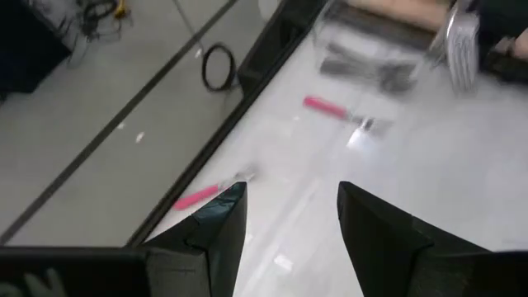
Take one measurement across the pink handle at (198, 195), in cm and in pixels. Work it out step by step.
Physical span ≈ 9.8 cm
Opposite edges: (174, 207), (218, 186)
Apparent span = √((218 − 174)² + (207 − 186)²) = 49 px
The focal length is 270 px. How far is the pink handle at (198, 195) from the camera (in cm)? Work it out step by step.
Distance = focal length × physical span / apparent span = 270 × 9.8 / 49 = 54.0 cm
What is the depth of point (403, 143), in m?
0.535
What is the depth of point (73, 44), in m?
2.134
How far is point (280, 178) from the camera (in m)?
0.535
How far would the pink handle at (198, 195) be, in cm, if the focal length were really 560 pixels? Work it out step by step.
Distance = focal length × physical span / apparent span = 560 × 9.8 / 49 = 112.0 cm
